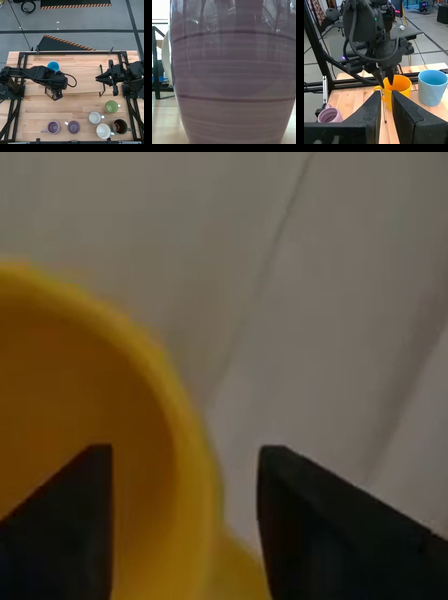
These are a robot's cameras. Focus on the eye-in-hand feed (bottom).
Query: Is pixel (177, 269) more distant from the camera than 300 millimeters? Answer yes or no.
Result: No.
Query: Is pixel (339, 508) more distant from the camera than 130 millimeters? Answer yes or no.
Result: No.
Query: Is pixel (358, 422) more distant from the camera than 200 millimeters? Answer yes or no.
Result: Yes.
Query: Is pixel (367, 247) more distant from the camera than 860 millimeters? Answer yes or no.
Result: No.
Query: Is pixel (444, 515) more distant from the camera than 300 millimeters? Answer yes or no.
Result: Yes.
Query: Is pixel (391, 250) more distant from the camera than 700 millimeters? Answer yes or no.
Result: No.
